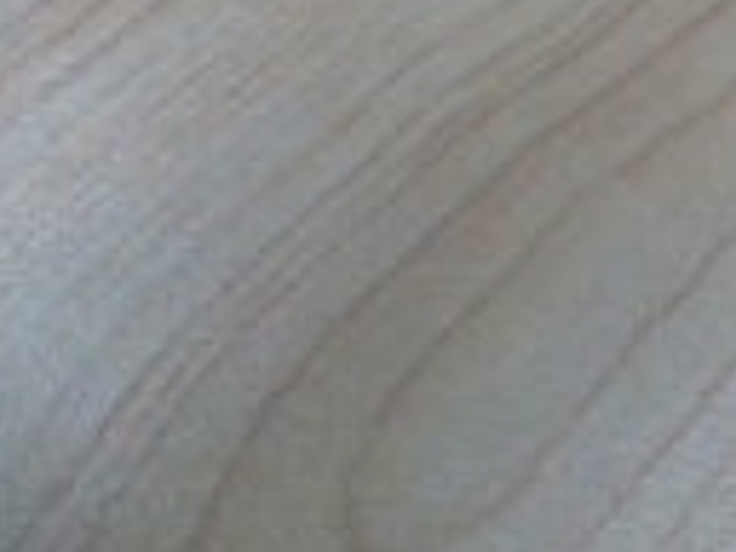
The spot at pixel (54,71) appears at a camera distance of 11.0 cm.
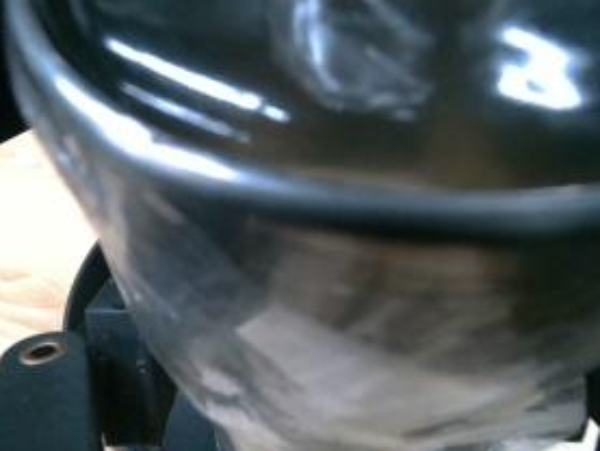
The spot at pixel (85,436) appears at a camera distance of 5.2 cm.
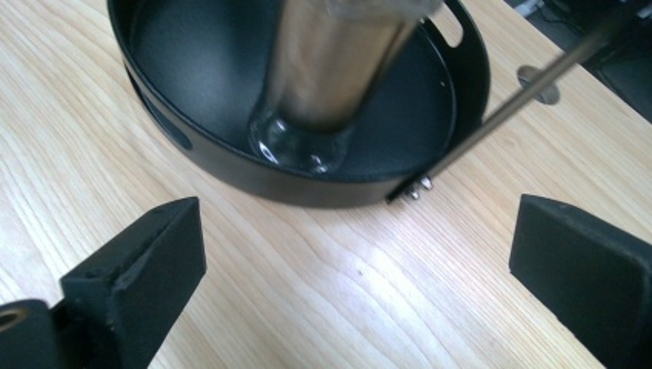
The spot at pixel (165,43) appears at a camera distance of 21.8 cm.
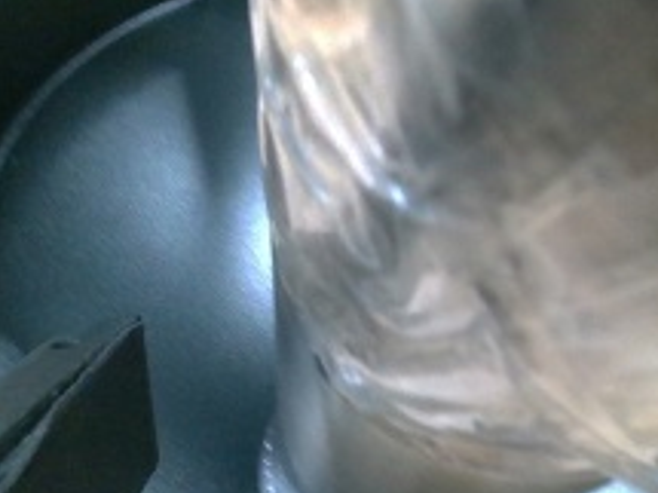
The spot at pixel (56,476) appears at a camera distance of 6.7 cm.
